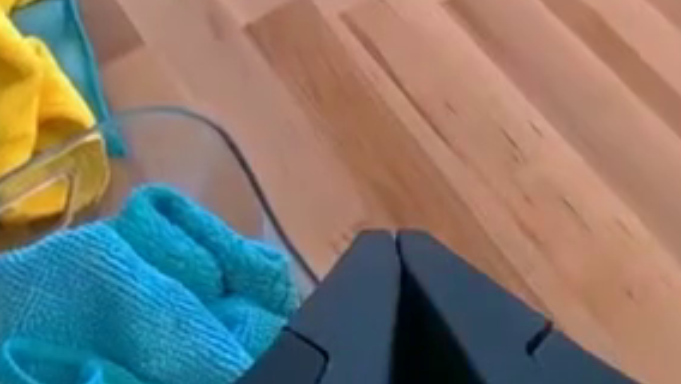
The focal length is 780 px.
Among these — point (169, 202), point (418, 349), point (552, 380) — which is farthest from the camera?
point (169, 202)

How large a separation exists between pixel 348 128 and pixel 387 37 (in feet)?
0.181

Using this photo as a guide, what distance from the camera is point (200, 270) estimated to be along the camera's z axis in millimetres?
250

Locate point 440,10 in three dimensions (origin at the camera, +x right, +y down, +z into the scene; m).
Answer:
(0.050, -0.092, 0.391)

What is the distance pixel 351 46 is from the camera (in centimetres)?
38.2

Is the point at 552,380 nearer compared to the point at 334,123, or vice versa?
the point at 552,380

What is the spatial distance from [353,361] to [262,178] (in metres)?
0.286

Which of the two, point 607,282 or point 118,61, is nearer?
point 607,282

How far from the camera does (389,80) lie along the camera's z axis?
1.227ft

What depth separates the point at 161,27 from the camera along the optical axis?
38.8cm

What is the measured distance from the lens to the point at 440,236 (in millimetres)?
342

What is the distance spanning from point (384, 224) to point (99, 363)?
0.155 metres

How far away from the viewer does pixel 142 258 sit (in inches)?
9.83

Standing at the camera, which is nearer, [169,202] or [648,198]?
[169,202]

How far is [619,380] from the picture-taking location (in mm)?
68

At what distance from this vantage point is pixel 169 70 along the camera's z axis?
0.377 m

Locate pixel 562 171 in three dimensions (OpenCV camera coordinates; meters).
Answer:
(0.100, -0.010, 0.353)

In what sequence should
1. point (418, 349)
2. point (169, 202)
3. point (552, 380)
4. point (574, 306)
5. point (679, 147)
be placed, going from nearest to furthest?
1. point (552, 380)
2. point (418, 349)
3. point (169, 202)
4. point (574, 306)
5. point (679, 147)

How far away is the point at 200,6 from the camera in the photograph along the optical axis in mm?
393

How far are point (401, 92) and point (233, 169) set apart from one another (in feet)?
0.287

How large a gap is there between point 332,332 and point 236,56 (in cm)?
31.9

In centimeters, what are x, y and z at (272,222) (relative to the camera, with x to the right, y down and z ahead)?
(-3.0, 1.3, 34.5)

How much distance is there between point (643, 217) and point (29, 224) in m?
0.268
